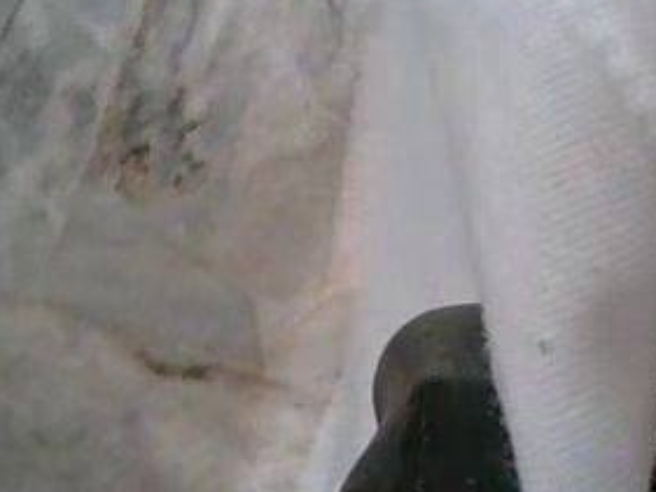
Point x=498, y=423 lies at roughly 6.2 cm from the camera.
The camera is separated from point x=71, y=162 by 111.2 cm.
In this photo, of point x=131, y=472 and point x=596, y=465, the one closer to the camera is point x=596, y=465.
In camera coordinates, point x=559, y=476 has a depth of 5.8 cm.
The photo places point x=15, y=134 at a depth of 115.2 cm.
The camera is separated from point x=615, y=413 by 5.9 cm.
